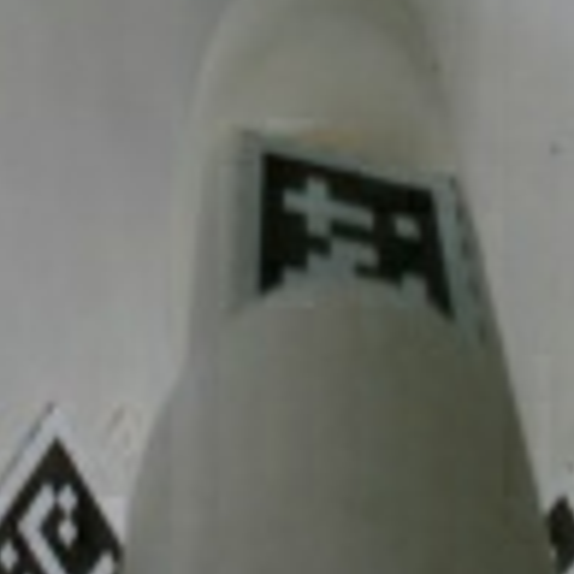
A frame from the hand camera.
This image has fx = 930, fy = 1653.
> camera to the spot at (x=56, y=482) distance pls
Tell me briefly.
Maybe 0.167 m.
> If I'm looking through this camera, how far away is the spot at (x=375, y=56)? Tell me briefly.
Roughly 0.141 m.
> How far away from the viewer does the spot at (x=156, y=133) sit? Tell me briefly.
Around 0.153 m.
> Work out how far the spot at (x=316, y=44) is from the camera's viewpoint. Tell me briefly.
Approximately 0.139 m.
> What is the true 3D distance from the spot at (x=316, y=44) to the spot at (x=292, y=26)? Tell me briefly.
roughly 0.004 m
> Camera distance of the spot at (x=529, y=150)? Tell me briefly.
0.152 m from the camera.
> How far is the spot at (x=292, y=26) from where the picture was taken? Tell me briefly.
Looks like 0.141 m.
